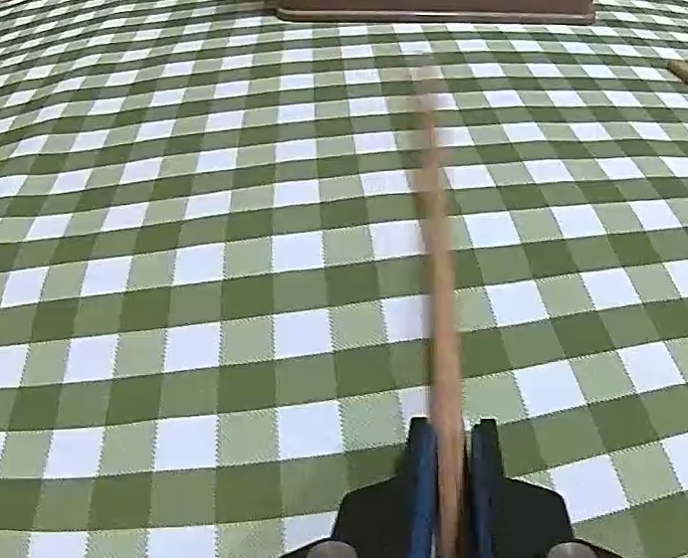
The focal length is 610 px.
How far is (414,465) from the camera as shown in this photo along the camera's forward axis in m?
0.104

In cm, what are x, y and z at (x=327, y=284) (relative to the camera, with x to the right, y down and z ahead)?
(-0.5, 0.2, 17.0)

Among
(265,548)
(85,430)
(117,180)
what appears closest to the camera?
(265,548)

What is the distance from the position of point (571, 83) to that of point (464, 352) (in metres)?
0.172

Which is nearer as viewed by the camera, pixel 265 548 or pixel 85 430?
pixel 265 548

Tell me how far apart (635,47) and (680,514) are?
0.276 m

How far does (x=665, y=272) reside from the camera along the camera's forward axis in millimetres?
167

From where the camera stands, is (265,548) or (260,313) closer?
(265,548)

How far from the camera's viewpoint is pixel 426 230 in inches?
7.21

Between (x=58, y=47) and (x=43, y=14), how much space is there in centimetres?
9.3

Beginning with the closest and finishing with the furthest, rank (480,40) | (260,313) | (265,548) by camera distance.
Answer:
1. (265,548)
2. (260,313)
3. (480,40)

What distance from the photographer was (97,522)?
120mm

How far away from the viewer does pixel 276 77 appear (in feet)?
0.873

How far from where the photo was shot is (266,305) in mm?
166

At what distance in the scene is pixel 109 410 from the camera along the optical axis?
143 millimetres

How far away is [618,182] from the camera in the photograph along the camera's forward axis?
0.199 metres

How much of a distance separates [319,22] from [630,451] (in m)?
0.275

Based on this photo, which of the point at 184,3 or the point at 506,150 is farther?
the point at 184,3

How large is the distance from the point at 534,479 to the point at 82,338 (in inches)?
4.82

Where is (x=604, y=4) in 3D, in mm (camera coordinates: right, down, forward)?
(167, -186, 353)

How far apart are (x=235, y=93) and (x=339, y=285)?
13.1cm

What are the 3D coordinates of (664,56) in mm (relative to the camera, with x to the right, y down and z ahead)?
(173, -127, 291)

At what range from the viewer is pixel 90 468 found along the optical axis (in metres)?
0.131
